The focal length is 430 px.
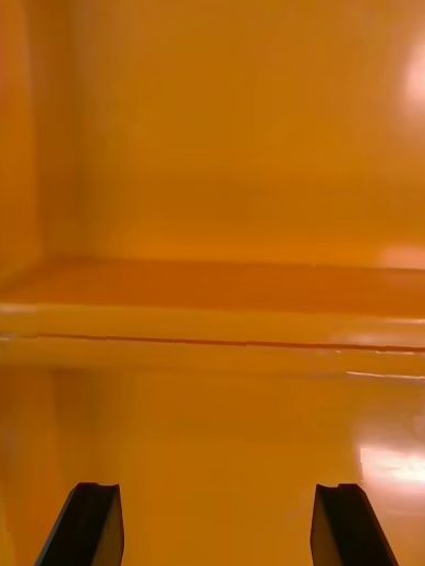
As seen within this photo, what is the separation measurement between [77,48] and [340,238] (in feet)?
0.564

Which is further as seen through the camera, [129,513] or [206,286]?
[129,513]

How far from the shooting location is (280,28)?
0.214 meters

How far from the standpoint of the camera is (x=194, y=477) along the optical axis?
294mm

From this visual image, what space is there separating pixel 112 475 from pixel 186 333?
162 mm

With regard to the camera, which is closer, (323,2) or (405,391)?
(323,2)

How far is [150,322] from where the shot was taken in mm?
192

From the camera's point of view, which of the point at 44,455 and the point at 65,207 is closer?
the point at 65,207

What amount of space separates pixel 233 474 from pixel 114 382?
0.340 ft

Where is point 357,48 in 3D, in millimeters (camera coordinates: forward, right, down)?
(215, 73, -118)

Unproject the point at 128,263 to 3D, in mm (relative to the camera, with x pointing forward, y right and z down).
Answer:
(248, -48, -11)

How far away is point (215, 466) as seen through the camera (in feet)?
0.954

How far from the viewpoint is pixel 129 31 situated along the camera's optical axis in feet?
0.712

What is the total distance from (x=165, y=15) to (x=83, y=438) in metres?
0.257

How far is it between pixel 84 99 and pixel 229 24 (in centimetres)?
8.4

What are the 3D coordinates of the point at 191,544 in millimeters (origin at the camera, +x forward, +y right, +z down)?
(311, -16, 193)

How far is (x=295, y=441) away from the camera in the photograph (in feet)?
0.929

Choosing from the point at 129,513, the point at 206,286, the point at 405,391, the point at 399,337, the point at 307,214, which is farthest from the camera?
the point at 129,513

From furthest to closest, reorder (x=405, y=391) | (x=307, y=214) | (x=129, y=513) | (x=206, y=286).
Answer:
(x=129, y=513) → (x=405, y=391) → (x=307, y=214) → (x=206, y=286)

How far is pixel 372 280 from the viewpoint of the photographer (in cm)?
23.5

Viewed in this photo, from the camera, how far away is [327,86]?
0.220 m

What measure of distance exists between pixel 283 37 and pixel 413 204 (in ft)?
0.366

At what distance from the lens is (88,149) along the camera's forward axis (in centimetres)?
23.5
